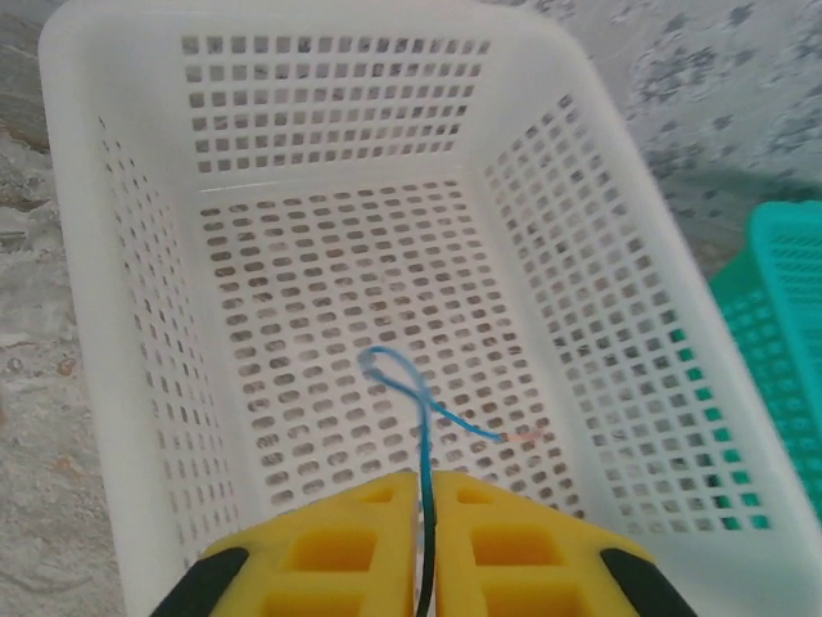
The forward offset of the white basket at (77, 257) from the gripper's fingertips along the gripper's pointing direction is 82 millimeters.
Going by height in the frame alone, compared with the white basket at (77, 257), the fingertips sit lower.
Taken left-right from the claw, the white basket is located 111 millimeters to the left.
